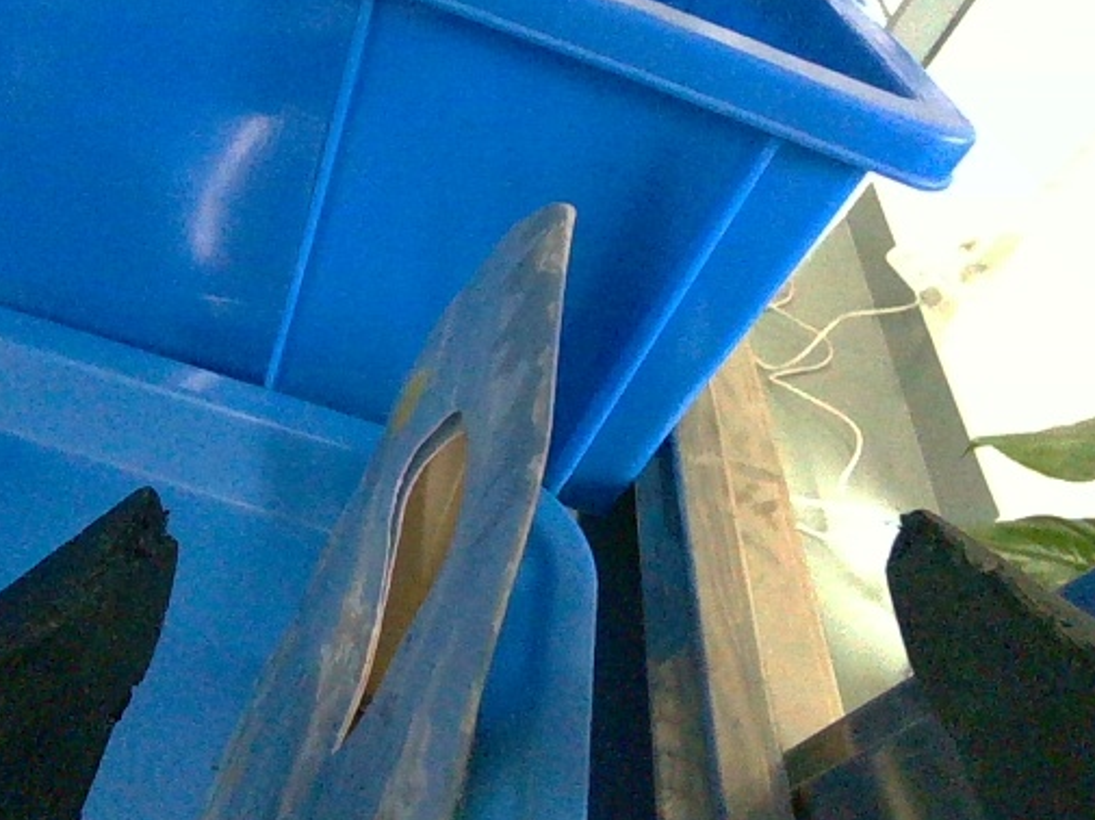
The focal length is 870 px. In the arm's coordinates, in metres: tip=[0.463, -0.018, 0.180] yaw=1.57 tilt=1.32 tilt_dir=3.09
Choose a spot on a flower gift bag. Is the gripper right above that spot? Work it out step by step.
Flower gift bag: pixel (493, 395)
Spot straight below the gripper: (528, 518)
Offset right in the image ~ -0.005 m
Offset up in the image ~ 0.015 m
Image right, in the arm's axes = (cos(yaw), sin(yaw)) = (cos(1.57), sin(1.57)) = (0.001, 1.000)
Image up, in the arm's axes = (-sin(yaw), cos(yaw)) = (-1.000, 0.001)
Move = offset right * image right + offset up * image up = -0.005 * (0.001, 1.000) + 0.015 * (-1.000, 0.001) = (-0.015, -0.005) m
New position = tip + move = (0.463, -0.018) + (-0.015, -0.005) = (0.448, -0.023) m
Length of the move = sqrt((-0.015)**2 + (-0.005)**2) = 0.016 m
Lined up (within 0.02 m)? 0.016 < 0.02, so yes
